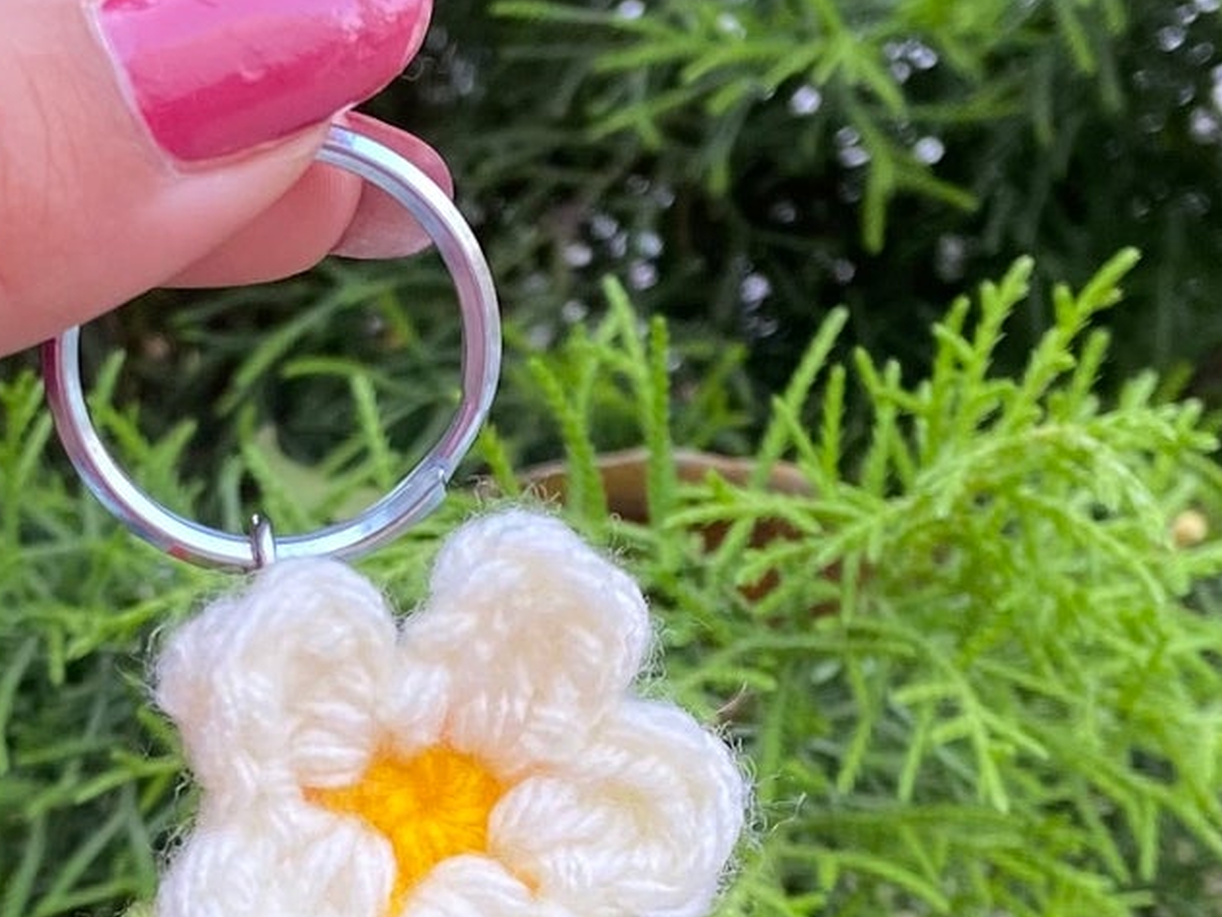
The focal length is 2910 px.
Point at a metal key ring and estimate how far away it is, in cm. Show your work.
Pixel: (400, 495)
Opposite edges: (134, 533), (485, 265)
Size in the image = √((485 - 134)² + (533 - 265)²) = 442 px
Actual size ≈ 3.1 cm
Distance = focal length × actual size / size in the image = 2910 × 3.1 / 442 = 20.4 cm
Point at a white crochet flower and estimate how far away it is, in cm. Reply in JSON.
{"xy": [441, 811], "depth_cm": 20.2}
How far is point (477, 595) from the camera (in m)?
0.195
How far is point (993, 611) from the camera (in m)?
0.223
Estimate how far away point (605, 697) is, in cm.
19.6
